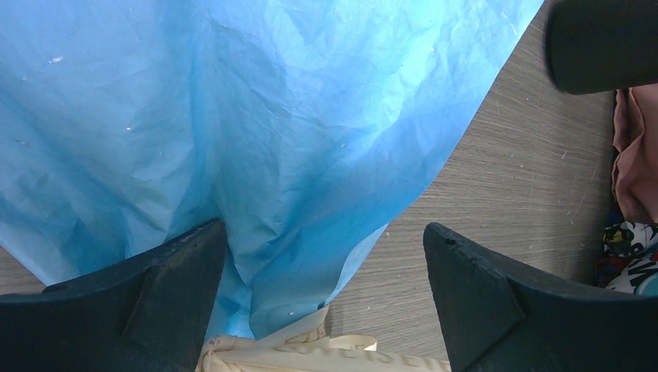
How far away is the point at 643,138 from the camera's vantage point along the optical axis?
420mm

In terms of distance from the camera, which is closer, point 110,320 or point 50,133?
point 110,320

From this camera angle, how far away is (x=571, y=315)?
0.191 feet

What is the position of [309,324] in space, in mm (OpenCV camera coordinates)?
(-9, 60, 146)

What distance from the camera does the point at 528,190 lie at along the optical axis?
33.3cm

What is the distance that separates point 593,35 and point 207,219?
351mm

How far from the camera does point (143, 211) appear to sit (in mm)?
118

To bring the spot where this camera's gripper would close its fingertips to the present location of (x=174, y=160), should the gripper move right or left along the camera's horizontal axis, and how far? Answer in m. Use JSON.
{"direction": "left", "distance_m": 0.053}

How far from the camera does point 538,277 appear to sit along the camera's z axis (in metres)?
0.08

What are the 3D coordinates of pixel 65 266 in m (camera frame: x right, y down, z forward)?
(-0.087, 0.026, 0.109)

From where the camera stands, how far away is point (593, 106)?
394 millimetres

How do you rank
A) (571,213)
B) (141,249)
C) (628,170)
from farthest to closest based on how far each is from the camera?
(628,170) > (571,213) > (141,249)

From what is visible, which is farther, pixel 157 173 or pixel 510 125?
pixel 510 125

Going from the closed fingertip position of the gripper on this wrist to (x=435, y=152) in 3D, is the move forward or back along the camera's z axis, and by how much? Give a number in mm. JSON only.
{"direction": "forward", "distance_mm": 29}

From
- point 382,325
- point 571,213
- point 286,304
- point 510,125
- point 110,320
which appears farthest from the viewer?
point 571,213

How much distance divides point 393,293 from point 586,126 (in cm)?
33.1

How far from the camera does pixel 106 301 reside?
69 mm

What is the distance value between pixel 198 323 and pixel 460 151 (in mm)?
226

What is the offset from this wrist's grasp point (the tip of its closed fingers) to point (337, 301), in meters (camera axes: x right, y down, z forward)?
(0.008, 0.055, 0.066)

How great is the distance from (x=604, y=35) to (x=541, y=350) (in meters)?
0.33

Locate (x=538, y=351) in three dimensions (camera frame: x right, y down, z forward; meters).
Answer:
(0.043, 0.033, 0.067)

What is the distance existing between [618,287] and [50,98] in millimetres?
539

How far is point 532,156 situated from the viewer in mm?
331

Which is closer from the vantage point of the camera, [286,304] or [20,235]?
[20,235]

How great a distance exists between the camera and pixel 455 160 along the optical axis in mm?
265

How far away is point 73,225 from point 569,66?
0.39 m

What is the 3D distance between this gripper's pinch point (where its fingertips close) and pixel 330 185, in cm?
1.9
